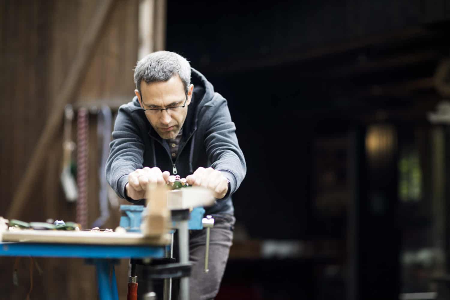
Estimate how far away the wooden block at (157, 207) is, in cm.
318.2
